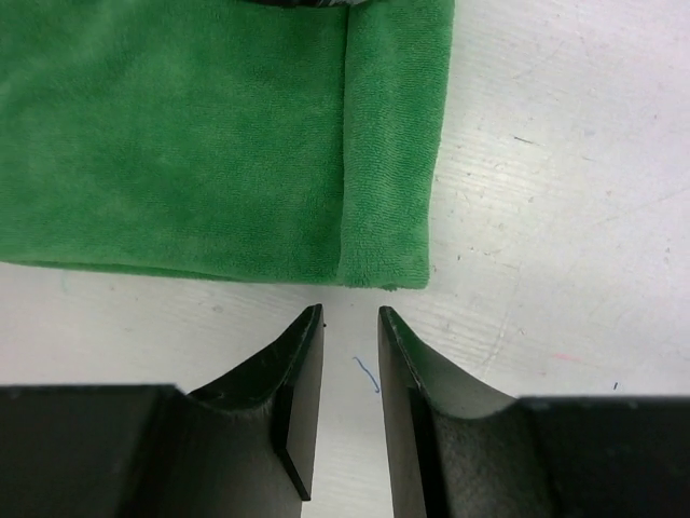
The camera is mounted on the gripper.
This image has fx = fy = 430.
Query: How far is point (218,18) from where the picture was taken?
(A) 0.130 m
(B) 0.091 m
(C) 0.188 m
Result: C
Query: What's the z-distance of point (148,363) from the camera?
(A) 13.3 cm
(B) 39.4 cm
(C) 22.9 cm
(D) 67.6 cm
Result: C
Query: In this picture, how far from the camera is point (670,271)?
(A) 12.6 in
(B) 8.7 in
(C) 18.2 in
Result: B
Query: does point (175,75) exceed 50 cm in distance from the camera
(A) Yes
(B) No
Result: B
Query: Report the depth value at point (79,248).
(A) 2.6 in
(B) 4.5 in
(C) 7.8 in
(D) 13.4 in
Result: C
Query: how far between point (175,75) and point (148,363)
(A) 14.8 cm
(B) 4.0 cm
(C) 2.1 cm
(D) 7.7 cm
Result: A
